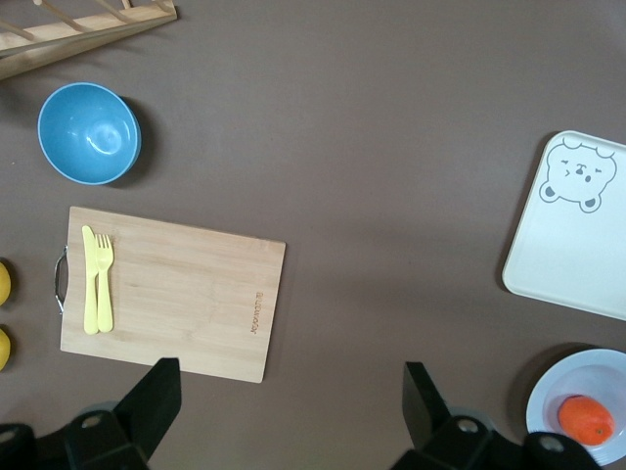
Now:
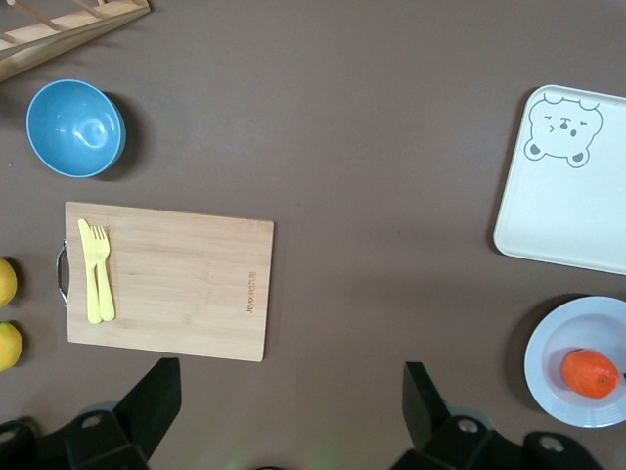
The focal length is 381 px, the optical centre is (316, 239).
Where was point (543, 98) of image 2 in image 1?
[562, 142]
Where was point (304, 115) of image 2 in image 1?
[326, 138]
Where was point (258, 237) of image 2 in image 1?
[269, 258]
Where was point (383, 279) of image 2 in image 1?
[390, 308]
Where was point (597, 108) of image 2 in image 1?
[612, 156]
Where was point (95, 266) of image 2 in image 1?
[96, 275]
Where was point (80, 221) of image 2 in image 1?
[84, 228]
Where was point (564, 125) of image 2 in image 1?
[580, 171]
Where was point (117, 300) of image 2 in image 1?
[117, 311]
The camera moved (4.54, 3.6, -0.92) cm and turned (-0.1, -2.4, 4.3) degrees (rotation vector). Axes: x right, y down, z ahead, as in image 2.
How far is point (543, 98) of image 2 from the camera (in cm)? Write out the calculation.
In image 1: (562, 142)
Lens distortion: small
With the camera's turn undone = (562, 142) rotated by (0.1, 2.4, -4.3) degrees = (577, 119)
Shift in x = 577 - 543 = 34 px
Pixels from centre = 577 - 316 = 261 px
Depth = (focal length · move right - pixels from centre · move ahead) / shift = (381 · 4.54 - 261 · (-0.92)) / 34 = (1729.74 - (-240.12)) / 34 = 1969.86 / 34 = 57.9 cm
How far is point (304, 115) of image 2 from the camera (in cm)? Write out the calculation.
In image 1: (326, 138)
Lens distortion: small
With the camera's turn undone = (326, 138) rotated by (0.1, 2.4, -4.3) degrees = (334, 136)
Shift in x = 334 - 304 = 30 px
Pixels from centre = 334 - 316 = 18 px
Depth = (focal length · move right - pixels from centre · move ahead) / shift = (381 · 4.54 - 18 · (-0.92)) / 30 = (1729.74 - (-16.56)) / 30 = 1746.3 / 30 = 58.2 cm
